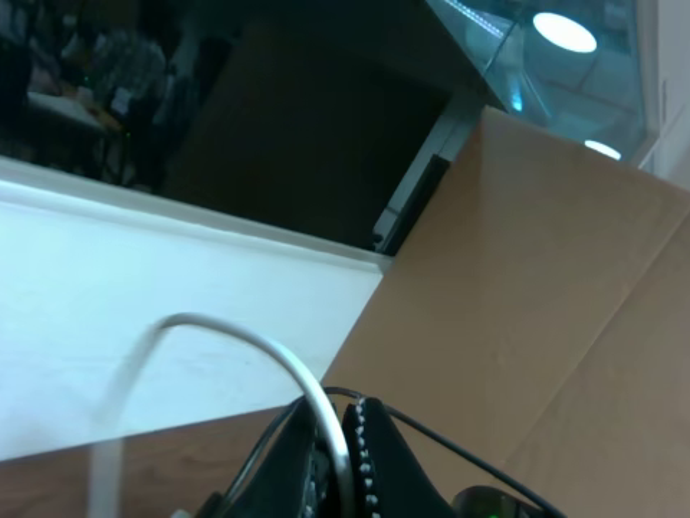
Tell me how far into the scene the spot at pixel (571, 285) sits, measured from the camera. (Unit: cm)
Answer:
approx. 82.9 cm
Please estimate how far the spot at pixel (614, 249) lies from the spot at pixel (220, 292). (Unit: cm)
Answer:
approx. 66.1 cm
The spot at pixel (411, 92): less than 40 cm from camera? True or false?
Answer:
false
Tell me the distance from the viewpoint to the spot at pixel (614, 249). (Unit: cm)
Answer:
approx. 80.1 cm
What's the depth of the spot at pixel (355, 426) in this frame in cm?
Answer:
approx. 8.1 cm
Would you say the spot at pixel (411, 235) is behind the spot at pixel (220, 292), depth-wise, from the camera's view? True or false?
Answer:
true
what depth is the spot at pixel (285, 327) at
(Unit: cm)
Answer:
approx. 87.7 cm
